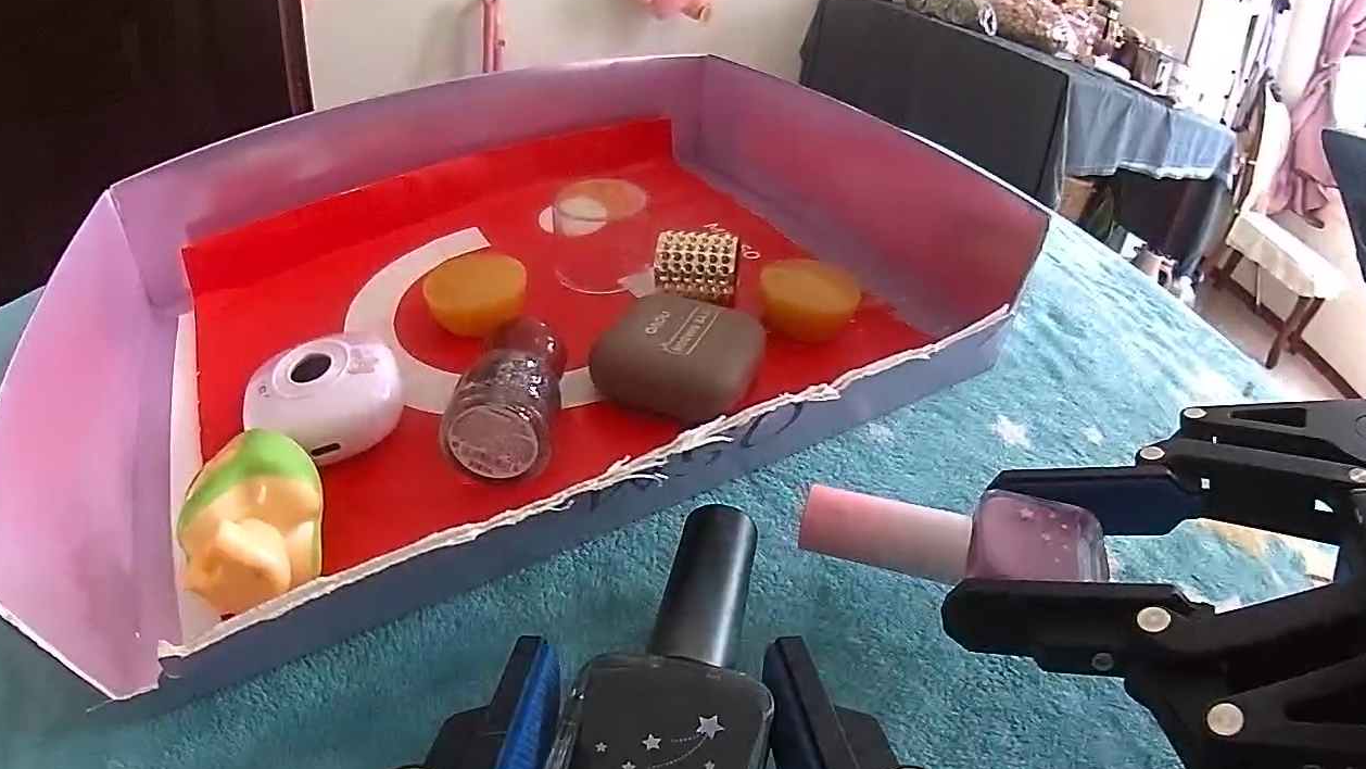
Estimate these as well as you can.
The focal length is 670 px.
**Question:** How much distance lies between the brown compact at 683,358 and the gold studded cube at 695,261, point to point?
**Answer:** Approx. 5.9 centimeters

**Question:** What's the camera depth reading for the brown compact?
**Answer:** Approx. 19.1 centimeters

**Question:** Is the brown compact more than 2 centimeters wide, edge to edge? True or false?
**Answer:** True

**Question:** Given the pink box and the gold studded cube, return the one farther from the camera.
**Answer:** The gold studded cube

